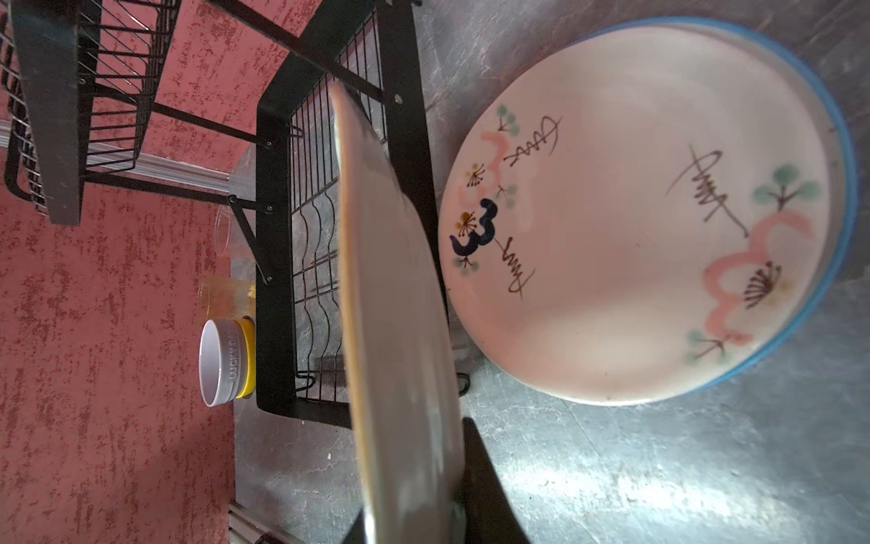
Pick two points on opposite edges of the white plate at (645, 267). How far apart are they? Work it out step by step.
True span: about 19.1 cm
Opposite edges: (527, 72), (748, 358)
Span in pixels = sqrt((748 - 527)^2 + (358 - 72)^2) = 361 px
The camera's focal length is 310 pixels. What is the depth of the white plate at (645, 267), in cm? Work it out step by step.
Distance = focal length * true span / span in pixels = 310 * 19.1 / 361 = 16.4 cm
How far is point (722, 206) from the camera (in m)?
0.145
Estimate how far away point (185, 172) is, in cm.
76.4
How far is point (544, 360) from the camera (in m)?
0.195
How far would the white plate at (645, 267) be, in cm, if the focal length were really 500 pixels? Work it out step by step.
Distance = focal length * true span / span in pixels = 500 * 19.1 / 361 = 26.5 cm
